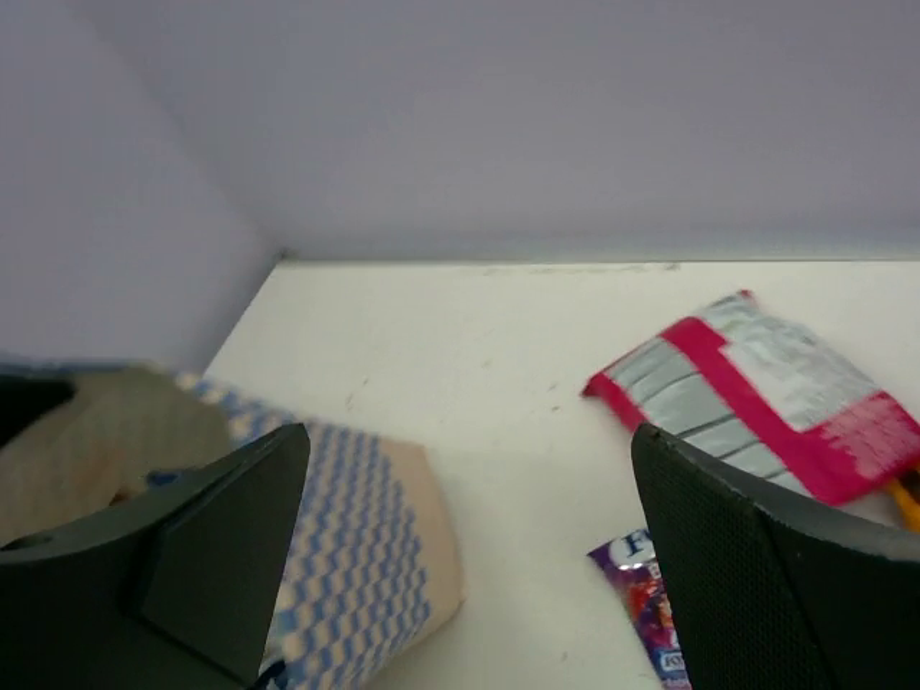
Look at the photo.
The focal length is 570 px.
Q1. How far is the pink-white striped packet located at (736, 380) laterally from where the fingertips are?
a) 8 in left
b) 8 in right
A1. b

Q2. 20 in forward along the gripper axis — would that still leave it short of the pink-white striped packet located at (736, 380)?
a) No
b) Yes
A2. a

